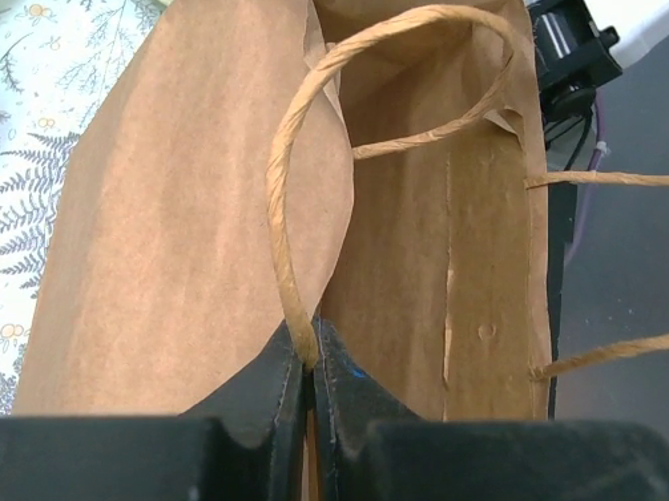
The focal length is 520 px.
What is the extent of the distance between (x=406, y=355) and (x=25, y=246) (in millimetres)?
340

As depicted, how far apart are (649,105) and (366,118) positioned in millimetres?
465

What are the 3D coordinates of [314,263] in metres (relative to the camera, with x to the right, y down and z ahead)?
(-0.006, 0.004, 0.147)

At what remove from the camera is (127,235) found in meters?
0.171

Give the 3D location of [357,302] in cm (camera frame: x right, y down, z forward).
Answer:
(1.1, 2.6, 26.0)

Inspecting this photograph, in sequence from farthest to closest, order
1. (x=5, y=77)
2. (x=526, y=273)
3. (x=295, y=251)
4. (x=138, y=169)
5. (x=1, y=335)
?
(x=5, y=77)
(x=1, y=335)
(x=526, y=273)
(x=138, y=169)
(x=295, y=251)

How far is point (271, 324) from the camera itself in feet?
0.499

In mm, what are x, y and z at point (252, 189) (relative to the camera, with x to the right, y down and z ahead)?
(-26, -19, 164)

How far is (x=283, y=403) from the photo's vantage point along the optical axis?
8.3cm

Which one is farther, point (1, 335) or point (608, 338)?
point (608, 338)

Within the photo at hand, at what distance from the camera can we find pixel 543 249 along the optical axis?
0.199 m

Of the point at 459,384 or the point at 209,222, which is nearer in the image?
the point at 209,222

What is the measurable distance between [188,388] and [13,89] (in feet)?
1.381

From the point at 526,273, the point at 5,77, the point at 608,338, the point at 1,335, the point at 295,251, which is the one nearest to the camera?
the point at 295,251

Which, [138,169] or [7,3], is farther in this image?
[7,3]

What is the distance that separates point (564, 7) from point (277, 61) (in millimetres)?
325

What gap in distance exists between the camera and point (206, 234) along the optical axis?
0.166 metres

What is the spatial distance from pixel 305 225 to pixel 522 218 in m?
0.097

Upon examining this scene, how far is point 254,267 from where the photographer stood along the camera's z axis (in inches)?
6.22

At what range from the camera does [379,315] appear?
0.247 meters

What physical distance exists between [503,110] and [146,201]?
0.147m

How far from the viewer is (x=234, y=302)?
0.157 meters

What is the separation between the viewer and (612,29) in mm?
380
